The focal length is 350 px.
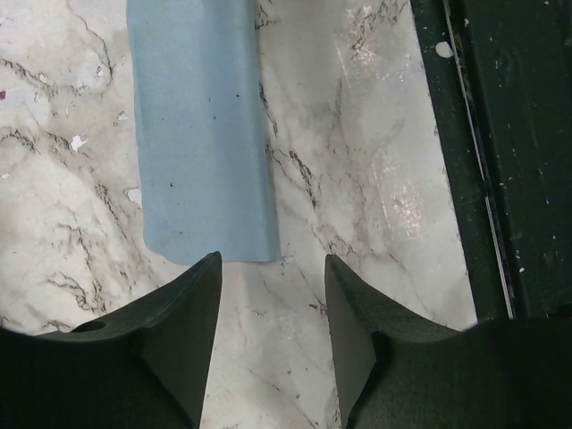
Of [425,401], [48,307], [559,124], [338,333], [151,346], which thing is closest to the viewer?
[425,401]

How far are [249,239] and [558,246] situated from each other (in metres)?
0.155

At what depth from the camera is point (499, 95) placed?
16.6 centimetres

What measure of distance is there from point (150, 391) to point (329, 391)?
0.140m

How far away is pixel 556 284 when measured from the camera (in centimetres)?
17.6

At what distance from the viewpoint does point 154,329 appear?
0.244 ft

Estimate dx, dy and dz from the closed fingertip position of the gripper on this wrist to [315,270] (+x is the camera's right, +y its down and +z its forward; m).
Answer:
(0.021, 0.008, 0.032)

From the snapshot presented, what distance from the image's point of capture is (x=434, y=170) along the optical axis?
171 millimetres

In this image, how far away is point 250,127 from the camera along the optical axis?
0.565 feet

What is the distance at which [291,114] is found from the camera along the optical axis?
171 millimetres

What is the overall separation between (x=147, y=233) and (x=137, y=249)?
0.011 metres

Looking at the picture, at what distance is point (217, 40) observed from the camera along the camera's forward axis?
0.549 ft

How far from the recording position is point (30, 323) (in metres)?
0.193

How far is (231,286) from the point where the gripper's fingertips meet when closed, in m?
0.045

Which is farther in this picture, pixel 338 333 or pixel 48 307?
pixel 48 307

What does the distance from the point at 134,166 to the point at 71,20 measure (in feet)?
0.251

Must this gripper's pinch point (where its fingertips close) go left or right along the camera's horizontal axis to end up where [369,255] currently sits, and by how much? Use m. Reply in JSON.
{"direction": "right", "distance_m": 0.048}

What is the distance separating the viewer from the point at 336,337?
117 mm

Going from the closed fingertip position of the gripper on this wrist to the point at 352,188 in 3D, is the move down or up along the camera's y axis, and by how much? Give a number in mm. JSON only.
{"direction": "up", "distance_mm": 34}

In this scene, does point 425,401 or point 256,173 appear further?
point 256,173

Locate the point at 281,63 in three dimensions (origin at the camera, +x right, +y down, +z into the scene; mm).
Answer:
(-3, -75, 168)

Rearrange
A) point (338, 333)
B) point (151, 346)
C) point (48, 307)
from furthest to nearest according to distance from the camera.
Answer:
point (48, 307)
point (338, 333)
point (151, 346)

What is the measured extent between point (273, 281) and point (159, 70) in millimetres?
120

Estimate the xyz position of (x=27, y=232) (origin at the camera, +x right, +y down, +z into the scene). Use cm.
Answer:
(-14.1, 0.8, 18.6)

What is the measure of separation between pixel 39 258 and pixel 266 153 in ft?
0.446

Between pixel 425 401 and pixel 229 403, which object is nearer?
pixel 425 401

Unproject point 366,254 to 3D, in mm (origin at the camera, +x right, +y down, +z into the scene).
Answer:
(40, 18, 178)
